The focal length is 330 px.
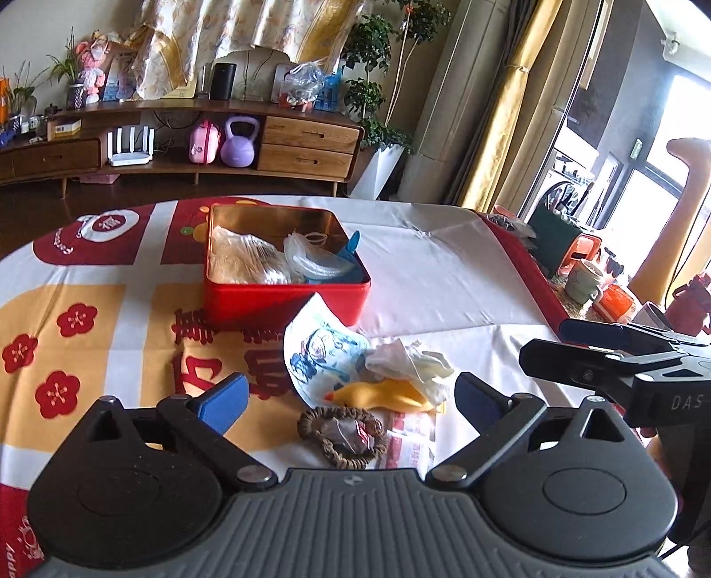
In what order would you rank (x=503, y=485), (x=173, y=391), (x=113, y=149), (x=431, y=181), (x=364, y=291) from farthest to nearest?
(x=431, y=181)
(x=113, y=149)
(x=364, y=291)
(x=173, y=391)
(x=503, y=485)

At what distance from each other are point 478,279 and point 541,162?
146.1 centimetres

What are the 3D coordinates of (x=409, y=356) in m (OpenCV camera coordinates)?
(0.052, 0.054, 0.293)

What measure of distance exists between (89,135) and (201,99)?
0.604 meters

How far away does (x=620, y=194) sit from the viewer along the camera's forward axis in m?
2.185

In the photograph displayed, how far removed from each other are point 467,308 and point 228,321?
0.340m

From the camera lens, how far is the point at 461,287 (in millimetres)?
527

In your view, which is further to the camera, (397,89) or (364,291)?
(397,89)

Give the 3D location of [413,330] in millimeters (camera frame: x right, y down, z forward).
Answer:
(77, 42, 410)

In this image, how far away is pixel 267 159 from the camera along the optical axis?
150.4 cm

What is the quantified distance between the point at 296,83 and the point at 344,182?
602 mm

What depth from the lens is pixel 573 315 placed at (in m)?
0.583

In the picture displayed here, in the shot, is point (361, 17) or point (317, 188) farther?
point (317, 188)

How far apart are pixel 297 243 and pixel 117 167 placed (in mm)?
1513

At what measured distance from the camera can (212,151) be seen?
1403 millimetres

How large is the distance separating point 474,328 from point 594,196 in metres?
2.653

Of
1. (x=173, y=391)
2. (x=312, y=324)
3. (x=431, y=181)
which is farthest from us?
(x=431, y=181)

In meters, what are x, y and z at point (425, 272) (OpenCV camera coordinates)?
(0.119, -0.039, 0.531)

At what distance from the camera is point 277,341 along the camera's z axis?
0.336m

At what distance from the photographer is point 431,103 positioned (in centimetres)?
161.7

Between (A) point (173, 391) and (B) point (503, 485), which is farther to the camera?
(A) point (173, 391)

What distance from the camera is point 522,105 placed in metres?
1.422

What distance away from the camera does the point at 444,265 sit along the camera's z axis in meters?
0.569
